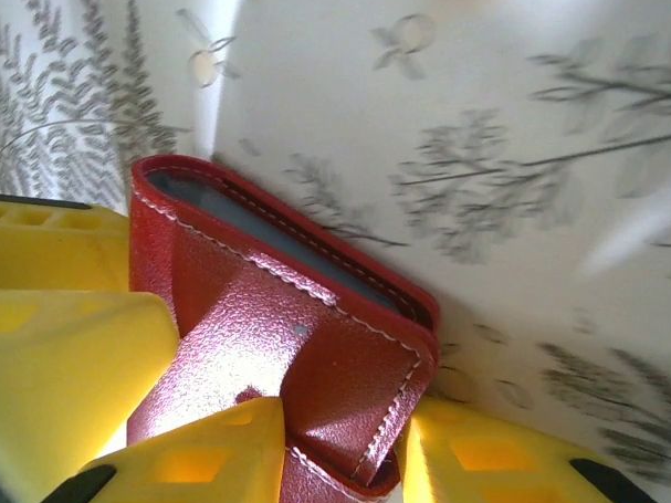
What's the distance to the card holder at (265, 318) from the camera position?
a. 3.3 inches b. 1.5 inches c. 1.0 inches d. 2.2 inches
a
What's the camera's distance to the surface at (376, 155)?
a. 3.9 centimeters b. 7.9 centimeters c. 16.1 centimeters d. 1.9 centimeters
b
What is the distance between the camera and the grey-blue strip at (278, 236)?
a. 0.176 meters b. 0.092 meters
b
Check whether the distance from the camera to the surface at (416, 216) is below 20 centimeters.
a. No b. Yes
b
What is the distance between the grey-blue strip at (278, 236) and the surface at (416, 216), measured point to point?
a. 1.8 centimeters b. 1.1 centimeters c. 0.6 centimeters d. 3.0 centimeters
d
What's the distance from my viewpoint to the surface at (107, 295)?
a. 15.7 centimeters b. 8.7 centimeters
b
